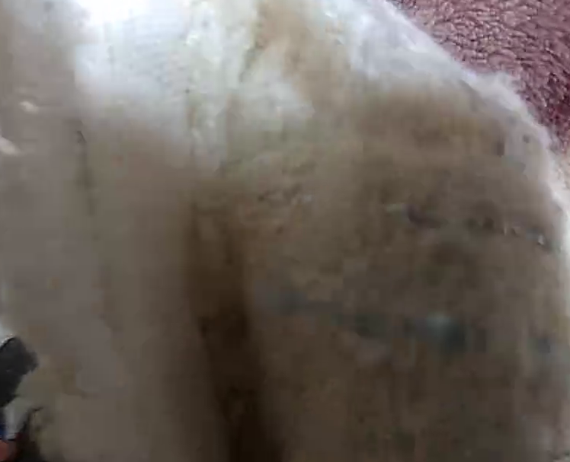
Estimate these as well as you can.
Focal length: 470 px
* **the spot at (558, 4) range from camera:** 120 mm
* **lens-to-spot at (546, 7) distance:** 123 mm
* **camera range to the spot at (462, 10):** 142 mm
